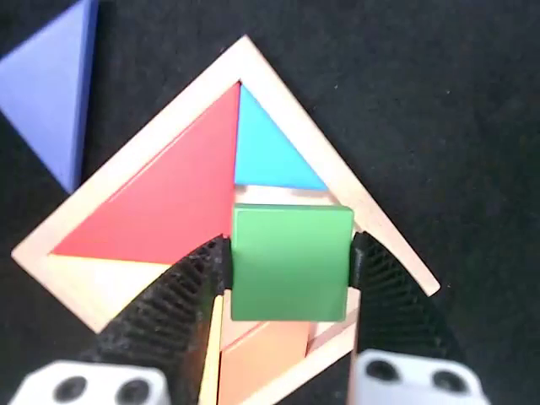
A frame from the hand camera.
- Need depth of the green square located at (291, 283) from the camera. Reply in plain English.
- Close to 12.8 cm.
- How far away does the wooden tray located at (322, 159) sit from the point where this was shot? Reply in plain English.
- Roughly 14.3 cm.
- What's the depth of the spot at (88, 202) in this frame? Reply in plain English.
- Around 14.6 cm.
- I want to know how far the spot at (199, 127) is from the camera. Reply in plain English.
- It's 13.9 cm away.
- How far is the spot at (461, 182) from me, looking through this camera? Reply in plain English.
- Looks like 15.0 cm.
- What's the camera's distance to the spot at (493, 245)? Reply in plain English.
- I'd estimate 15.8 cm.
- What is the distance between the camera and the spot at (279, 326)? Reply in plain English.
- The depth is 16.1 cm.
